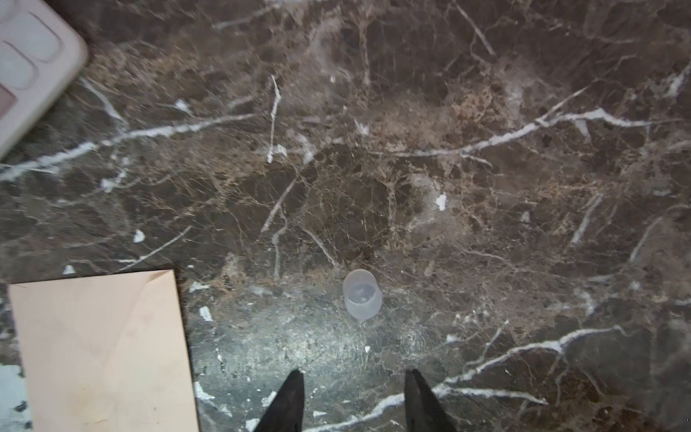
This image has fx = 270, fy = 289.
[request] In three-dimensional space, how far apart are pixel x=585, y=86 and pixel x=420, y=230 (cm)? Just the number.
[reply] 16.1
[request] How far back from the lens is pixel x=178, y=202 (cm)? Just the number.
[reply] 18.8
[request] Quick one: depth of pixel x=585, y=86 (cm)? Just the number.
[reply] 19.3
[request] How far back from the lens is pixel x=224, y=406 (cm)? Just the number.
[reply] 20.4
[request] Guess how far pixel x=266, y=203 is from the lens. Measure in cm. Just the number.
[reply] 19.1
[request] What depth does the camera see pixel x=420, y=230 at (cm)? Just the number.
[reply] 19.8
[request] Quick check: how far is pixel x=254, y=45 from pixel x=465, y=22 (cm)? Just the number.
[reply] 15.0
